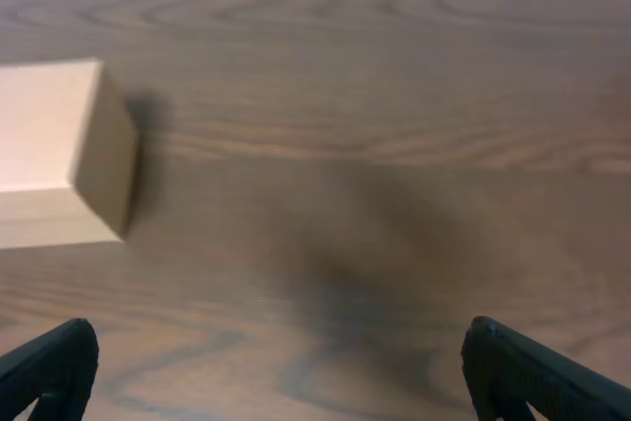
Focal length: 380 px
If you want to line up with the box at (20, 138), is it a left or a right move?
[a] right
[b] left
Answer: [b] left
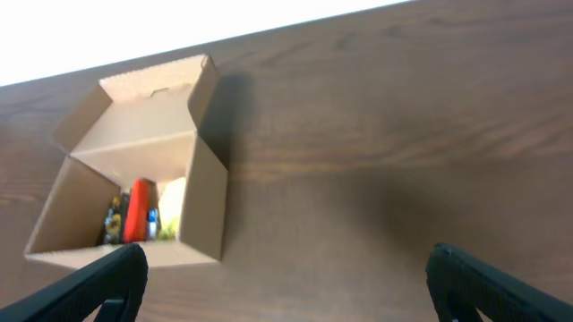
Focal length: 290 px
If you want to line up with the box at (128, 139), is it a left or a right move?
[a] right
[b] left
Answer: [b] left
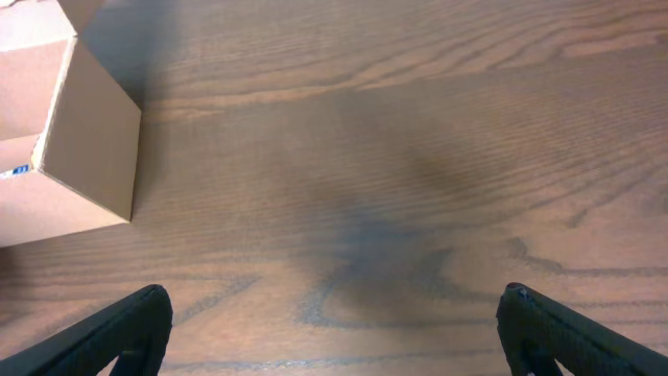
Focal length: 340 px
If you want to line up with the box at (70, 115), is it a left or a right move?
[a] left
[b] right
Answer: [a] left
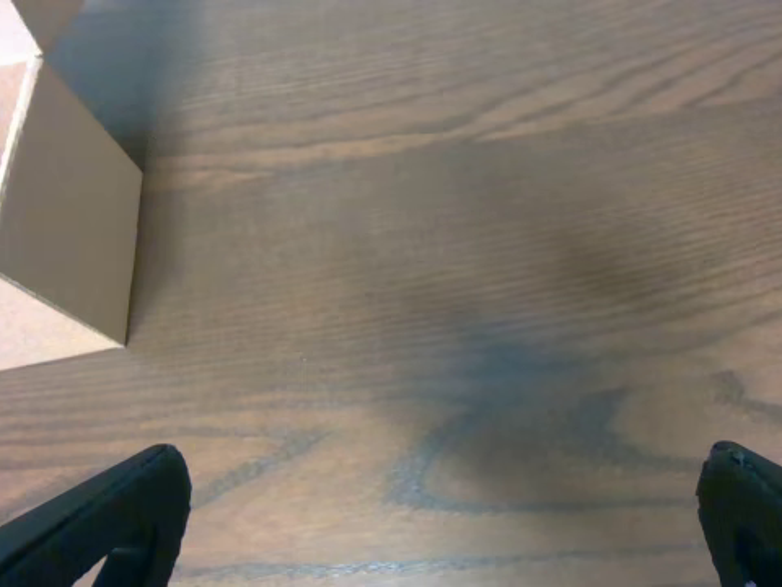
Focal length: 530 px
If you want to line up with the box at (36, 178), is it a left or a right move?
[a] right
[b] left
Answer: [b] left
